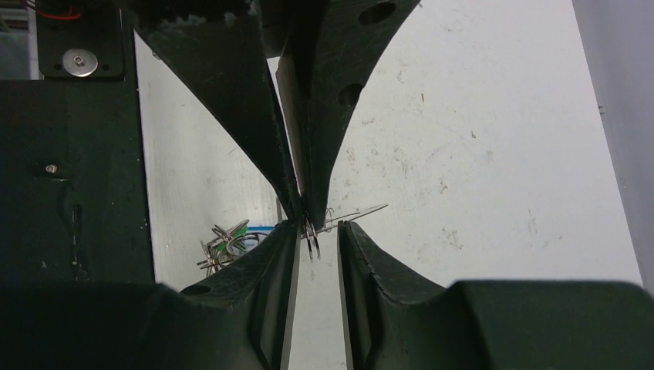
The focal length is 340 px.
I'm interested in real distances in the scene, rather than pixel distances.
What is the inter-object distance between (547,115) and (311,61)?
57.9 centimetres

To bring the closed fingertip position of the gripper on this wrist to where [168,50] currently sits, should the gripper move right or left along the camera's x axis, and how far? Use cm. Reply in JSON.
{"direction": "left", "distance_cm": 2.6}

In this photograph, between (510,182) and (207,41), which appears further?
(510,182)

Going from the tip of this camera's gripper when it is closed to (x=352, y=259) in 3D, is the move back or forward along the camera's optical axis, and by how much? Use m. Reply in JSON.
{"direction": "back", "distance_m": 0.050}

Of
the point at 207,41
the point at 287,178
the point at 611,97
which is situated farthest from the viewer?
the point at 611,97

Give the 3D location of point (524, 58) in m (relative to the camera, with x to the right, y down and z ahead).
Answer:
(0.322, -0.202, 0.532)

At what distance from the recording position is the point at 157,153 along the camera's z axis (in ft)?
1.12

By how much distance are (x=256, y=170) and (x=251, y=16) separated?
31.6 centimetres

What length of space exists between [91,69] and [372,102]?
310mm

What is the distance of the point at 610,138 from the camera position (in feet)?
1.90

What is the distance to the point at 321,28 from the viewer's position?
0.225 ft

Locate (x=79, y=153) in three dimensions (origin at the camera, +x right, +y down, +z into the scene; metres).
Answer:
(-0.234, -0.029, 0.316)

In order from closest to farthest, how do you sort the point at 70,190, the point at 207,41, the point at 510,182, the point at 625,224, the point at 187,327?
the point at 187,327 < the point at 207,41 < the point at 70,190 < the point at 510,182 < the point at 625,224

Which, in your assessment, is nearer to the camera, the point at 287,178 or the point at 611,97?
the point at 287,178

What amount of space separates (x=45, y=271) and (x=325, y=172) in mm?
312

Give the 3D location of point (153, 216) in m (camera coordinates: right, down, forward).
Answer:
(-0.169, 0.032, 0.329)

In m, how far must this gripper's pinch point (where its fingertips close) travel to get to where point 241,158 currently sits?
0.24

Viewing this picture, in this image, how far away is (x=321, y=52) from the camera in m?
0.08

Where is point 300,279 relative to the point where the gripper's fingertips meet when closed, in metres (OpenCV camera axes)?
(-0.023, 0.085, 0.216)

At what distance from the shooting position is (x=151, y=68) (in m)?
0.35

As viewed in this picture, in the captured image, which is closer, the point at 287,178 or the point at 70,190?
the point at 287,178

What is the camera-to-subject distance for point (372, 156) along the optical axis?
417 mm

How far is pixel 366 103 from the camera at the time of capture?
427 mm

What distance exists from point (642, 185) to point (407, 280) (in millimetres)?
712

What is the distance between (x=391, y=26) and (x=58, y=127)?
35.9cm

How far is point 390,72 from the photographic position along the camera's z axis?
0.45 meters

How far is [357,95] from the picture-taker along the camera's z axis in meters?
0.10
